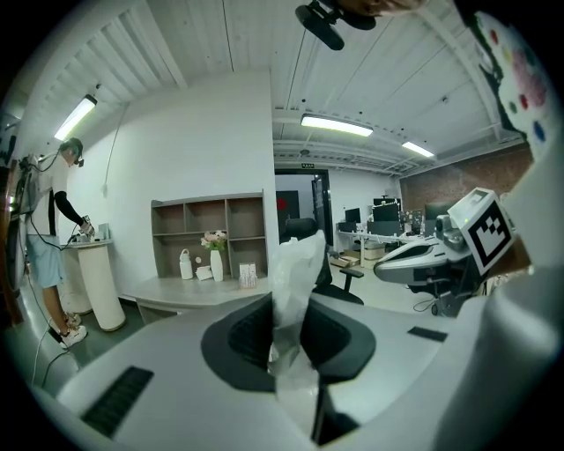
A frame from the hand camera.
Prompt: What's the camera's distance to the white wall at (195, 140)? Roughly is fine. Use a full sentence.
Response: The white wall at (195, 140) has a depth from the camera of 0.9 meters.

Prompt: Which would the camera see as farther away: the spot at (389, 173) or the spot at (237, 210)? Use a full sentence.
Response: Of the spot at (389, 173) and the spot at (237, 210), the more remote from the camera is the spot at (389, 173).

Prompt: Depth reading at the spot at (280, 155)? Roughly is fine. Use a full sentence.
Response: In this image, the depth of the spot at (280, 155) is roughly 3.1 meters.

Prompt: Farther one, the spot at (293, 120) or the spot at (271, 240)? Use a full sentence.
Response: Between the spot at (293, 120) and the spot at (271, 240), the more distant from the lens is the spot at (293, 120).

